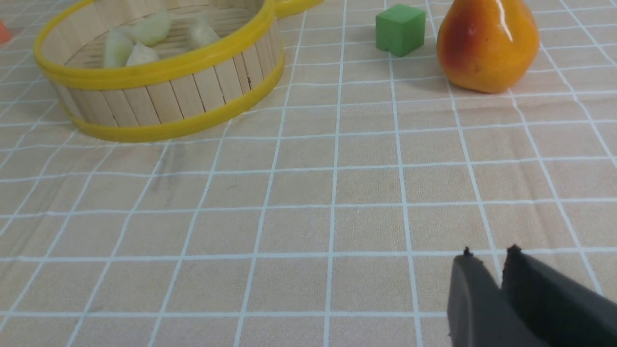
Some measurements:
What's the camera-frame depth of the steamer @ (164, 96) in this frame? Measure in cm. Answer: 35.8 centimeters
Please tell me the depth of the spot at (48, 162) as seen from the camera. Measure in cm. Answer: 37.8 centimeters
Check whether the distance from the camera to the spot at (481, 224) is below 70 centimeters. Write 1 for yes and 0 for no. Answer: 1
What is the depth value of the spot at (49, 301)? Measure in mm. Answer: 273 millimeters
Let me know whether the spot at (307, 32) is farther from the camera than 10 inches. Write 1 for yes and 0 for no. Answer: 1
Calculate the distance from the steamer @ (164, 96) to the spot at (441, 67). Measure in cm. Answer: 23.5 centimeters
